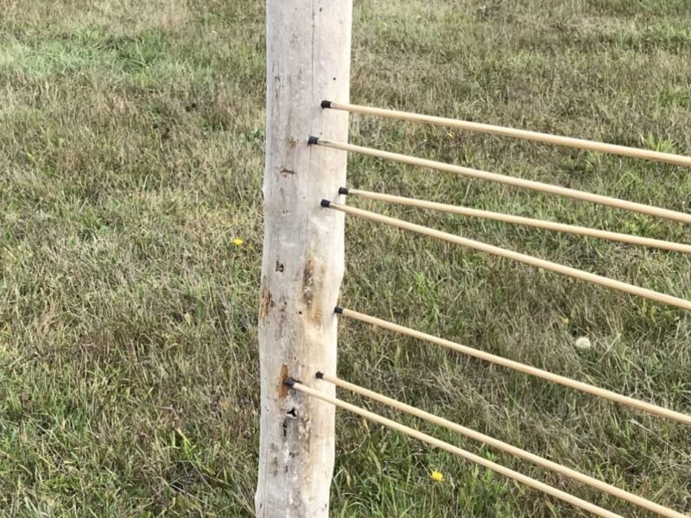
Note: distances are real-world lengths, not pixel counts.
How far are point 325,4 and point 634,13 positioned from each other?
763 centimetres

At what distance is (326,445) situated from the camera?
2.02m

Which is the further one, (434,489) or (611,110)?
(611,110)

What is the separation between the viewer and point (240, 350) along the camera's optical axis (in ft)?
11.3

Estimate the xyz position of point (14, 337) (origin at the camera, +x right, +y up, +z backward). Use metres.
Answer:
(-1.34, -0.32, -3.47)

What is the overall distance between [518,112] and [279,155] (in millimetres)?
4419

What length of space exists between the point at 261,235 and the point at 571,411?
1981 millimetres

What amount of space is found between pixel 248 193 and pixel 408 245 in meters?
1.08

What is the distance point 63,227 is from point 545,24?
5488 mm

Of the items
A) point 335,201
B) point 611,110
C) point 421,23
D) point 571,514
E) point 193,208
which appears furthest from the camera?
point 421,23

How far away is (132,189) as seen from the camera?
4.86 m

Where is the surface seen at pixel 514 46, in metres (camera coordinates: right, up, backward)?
(1.49, 1.88, -7.56)

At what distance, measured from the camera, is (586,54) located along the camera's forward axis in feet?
23.7

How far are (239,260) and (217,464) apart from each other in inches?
58.2

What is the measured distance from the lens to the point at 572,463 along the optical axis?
9.23 ft

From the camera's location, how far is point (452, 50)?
749 cm

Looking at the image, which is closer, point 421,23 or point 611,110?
point 611,110

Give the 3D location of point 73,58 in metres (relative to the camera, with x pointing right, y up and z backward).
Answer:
(-2.25, 1.66, -7.13)

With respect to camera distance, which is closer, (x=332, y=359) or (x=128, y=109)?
(x=332, y=359)

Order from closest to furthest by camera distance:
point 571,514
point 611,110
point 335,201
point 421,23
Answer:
point 335,201
point 571,514
point 611,110
point 421,23

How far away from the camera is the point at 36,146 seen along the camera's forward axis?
17.6 ft

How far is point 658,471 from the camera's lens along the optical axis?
9.17 feet

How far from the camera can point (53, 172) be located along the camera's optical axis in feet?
16.5
